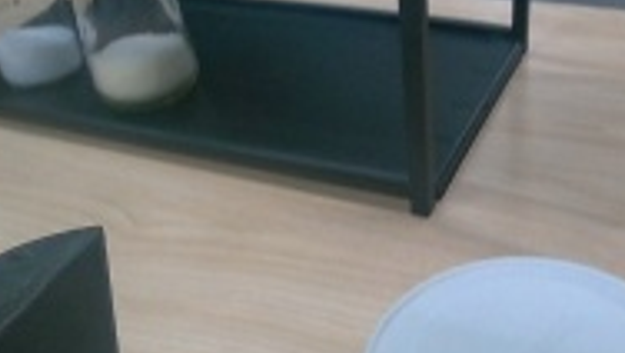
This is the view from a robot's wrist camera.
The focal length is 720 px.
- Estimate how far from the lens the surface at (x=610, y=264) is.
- 32.8 cm.
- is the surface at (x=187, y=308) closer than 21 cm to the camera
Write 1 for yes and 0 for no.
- 0
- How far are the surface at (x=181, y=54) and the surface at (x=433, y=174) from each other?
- 21.1 cm.
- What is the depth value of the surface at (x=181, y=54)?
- 49.6 cm.
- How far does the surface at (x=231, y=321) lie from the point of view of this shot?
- 33.4 cm.
